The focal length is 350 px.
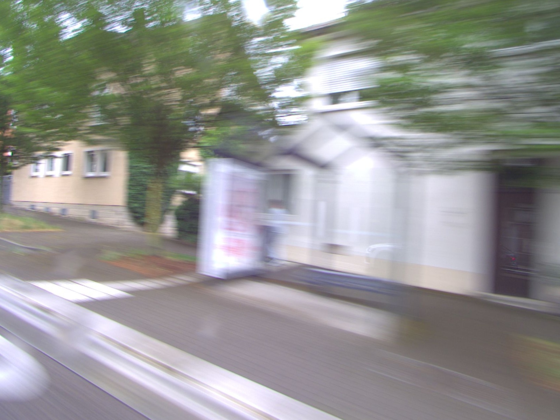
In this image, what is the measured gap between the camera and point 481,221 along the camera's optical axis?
7.49 meters

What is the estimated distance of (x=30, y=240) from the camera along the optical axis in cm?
954

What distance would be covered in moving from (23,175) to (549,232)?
23.0 metres

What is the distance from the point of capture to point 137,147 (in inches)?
290

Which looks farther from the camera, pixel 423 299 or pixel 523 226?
pixel 523 226

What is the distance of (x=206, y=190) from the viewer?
38.6 ft

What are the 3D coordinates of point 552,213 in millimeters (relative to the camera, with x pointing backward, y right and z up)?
(-6894, 5385, -64)

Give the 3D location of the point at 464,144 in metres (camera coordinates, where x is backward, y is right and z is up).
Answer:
(-4.12, 2.18, 0.74)

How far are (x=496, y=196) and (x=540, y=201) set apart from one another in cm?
76

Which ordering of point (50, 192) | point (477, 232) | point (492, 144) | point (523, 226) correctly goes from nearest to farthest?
point (492, 144) → point (477, 232) → point (523, 226) → point (50, 192)

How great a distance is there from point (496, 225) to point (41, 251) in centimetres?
1039

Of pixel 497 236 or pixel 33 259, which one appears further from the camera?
pixel 497 236

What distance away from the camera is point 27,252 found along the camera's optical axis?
820cm

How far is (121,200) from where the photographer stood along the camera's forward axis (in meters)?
14.0

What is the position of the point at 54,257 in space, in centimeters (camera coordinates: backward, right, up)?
(-731, -482, -98)

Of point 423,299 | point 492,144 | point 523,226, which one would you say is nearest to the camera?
point 492,144

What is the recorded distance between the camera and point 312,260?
31.3 feet

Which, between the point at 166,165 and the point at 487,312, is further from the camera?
the point at 166,165

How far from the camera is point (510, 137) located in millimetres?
3282

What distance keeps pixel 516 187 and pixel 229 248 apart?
7617 millimetres

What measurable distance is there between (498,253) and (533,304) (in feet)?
3.65

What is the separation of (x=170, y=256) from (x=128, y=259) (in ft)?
3.28

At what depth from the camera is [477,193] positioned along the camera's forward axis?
766 cm
